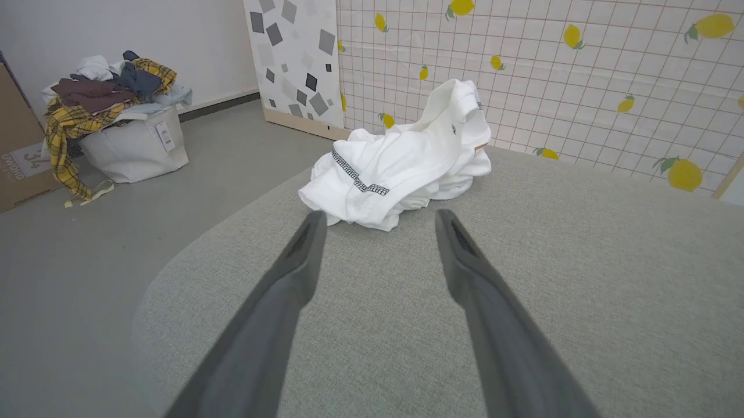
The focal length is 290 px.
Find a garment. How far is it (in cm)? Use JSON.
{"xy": [96, 94], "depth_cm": 91.1}
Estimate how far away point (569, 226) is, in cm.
30.8
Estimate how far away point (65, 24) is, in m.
1.118
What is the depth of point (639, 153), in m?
0.779
